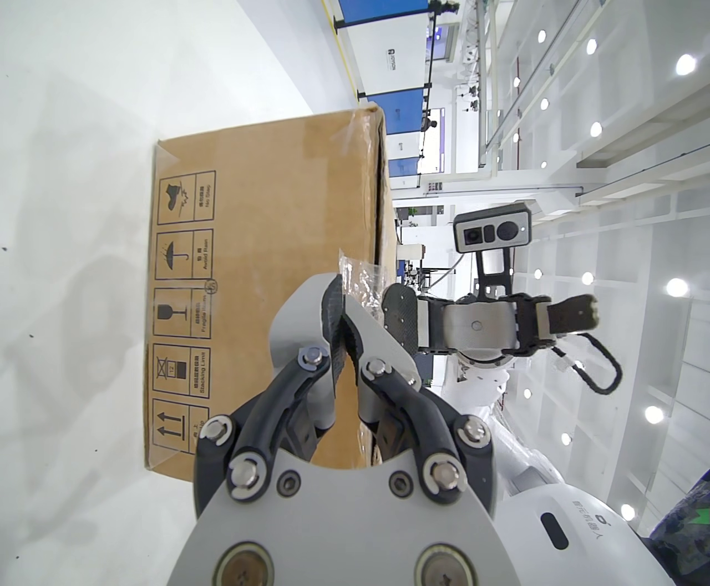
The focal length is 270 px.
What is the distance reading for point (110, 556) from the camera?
149 mm

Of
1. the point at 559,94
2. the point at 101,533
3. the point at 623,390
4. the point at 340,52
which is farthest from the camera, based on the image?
the point at 559,94

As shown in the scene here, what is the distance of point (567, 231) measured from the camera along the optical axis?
484.6 centimetres

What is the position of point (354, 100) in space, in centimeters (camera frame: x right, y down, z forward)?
(14.6, -293.7, 382.8)

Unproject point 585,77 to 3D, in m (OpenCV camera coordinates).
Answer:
(3.752, -3.446, 3.682)

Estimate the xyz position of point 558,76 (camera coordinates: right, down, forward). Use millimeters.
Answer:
(3772, -3913, 4245)

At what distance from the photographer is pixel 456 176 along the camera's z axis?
541.0cm

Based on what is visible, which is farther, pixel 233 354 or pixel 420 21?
pixel 420 21

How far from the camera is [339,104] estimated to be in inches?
123.47

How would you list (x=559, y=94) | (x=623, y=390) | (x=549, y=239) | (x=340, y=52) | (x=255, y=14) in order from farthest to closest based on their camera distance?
(x=549, y=239) → (x=559, y=94) → (x=623, y=390) → (x=340, y=52) → (x=255, y=14)

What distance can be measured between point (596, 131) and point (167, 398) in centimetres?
573.9

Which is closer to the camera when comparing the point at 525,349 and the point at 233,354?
the point at 233,354

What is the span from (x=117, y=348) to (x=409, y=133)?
6.156 meters

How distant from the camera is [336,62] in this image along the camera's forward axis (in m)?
2.994

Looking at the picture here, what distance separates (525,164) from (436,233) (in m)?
2.343

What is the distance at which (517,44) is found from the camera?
4.857m

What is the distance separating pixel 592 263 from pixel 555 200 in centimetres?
124.4

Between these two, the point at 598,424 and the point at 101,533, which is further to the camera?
the point at 598,424

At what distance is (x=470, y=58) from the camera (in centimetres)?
521.9

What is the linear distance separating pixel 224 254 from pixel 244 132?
3.10 inches

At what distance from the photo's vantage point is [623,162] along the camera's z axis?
358.6 cm

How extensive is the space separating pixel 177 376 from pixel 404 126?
19.627 ft

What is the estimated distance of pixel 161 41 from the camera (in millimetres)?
178
